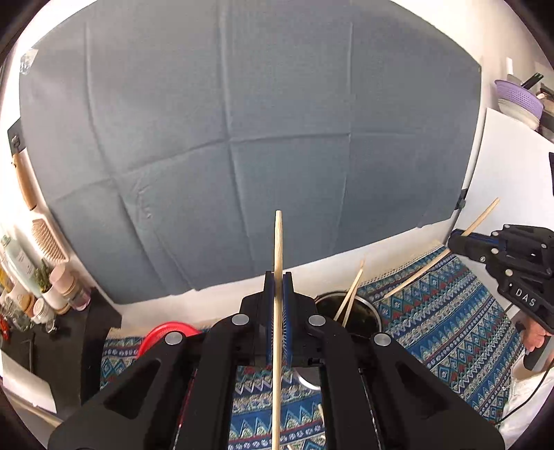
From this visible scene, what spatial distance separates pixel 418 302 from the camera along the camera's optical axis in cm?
40.0

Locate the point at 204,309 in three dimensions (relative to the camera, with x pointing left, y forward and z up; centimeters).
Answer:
(15.8, 42.9, -18.7)

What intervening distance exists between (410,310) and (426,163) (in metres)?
0.37

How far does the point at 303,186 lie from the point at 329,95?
6.45 inches

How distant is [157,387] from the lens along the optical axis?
42 mm

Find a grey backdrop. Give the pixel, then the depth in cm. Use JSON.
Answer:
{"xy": [242, 138], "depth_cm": 29.1}

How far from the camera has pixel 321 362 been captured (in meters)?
0.06

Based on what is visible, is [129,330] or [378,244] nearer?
[129,330]

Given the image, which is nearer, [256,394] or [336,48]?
[336,48]

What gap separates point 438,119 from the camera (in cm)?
36.7

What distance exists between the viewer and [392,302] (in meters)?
0.41

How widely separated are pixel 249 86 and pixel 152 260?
354 millimetres

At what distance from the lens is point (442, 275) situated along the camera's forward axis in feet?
1.43

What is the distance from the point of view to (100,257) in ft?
1.07

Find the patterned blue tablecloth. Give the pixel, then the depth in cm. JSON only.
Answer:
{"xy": [450, 311], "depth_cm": 35.6}

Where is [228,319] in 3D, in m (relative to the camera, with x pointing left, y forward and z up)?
(0.019, 0.079, -0.038)

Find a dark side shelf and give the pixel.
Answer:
(62,332)

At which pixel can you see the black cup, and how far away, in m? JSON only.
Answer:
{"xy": [362, 317], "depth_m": 0.255}

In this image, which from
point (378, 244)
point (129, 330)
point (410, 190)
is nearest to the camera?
point (129, 330)

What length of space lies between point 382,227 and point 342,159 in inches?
10.31

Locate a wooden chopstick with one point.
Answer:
(277, 249)

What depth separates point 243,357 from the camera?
0.07 meters
